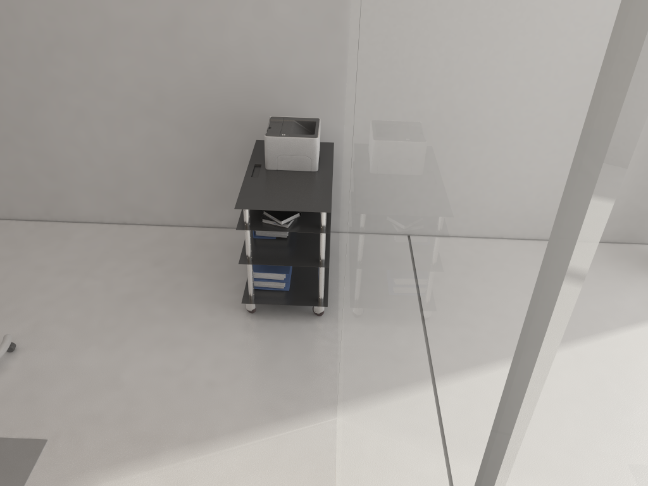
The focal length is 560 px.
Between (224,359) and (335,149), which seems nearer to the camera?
(224,359)

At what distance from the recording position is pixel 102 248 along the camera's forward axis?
438 cm

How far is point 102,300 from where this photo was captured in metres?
3.88

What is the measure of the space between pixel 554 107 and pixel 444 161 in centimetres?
18

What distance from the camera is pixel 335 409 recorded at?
10.4ft

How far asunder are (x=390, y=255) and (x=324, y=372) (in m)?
2.82

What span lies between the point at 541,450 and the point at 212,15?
3964mm

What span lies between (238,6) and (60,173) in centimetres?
197

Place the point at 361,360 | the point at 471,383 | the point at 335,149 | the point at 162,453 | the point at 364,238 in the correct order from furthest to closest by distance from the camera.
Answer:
the point at 335,149 → the point at 162,453 → the point at 364,238 → the point at 361,360 → the point at 471,383

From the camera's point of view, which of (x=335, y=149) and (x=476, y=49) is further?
(x=335, y=149)

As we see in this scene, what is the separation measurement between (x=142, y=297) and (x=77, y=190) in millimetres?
1235

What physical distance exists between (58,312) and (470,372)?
3.96 m

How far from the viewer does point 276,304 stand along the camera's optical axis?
12.1 ft

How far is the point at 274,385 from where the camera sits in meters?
3.29

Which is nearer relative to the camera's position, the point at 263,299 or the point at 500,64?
the point at 500,64

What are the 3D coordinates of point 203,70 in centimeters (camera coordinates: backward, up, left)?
(-394, 121, 85)

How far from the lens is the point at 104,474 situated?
9.14 feet

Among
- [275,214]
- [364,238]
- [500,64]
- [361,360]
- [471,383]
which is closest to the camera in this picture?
[500,64]

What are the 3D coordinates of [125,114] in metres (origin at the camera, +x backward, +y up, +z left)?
(-4.14, 0.94, 1.46)

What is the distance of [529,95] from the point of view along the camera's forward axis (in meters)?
0.21

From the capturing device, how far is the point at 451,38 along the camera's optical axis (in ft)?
1.17

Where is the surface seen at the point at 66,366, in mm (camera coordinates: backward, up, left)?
(-3369, -739, 1544)

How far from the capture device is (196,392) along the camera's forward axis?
3228 millimetres
